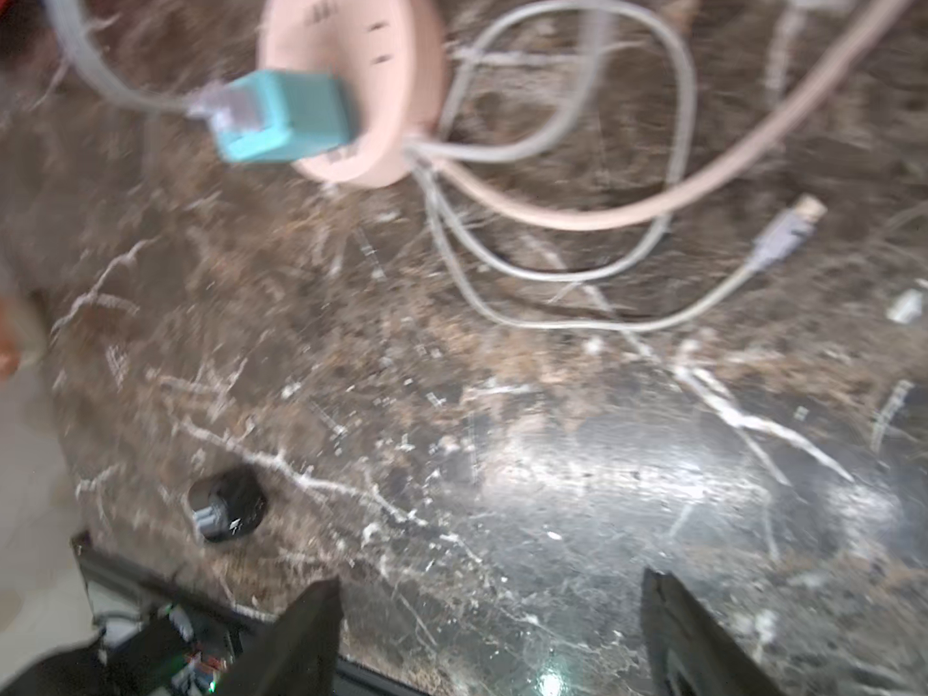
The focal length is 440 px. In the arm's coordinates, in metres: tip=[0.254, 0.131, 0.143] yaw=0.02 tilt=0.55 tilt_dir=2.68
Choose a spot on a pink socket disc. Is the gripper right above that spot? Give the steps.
Pink socket disc: pixel (353, 23)
Going straight down, the gripper lands at: (629, 411)
Gap right in the image ≈ -0.129 m
Gap up in the image ≈ 0.165 m
Image right, in the arm's axes = (cos(yaw), sin(yaw)) = (cos(0.02), sin(0.02)) = (1.000, 0.020)
Image up, in the arm's axes = (-sin(yaw), cos(yaw)) = (-0.020, 1.000)
Move = gap right × image right + gap up × image up = -0.129 × (1.000, 0.020) + 0.165 × (-0.020, 1.000) = (-0.132, 0.162) m
New position = tip + move = (0.254, 0.131) + (-0.132, 0.162) = (0.122, 0.293) m
Distance to move = √((-0.132)² + 0.162²) = 0.209 m
Lined up (within 0.02 m)? 0.209 ≥ 0.02, so no
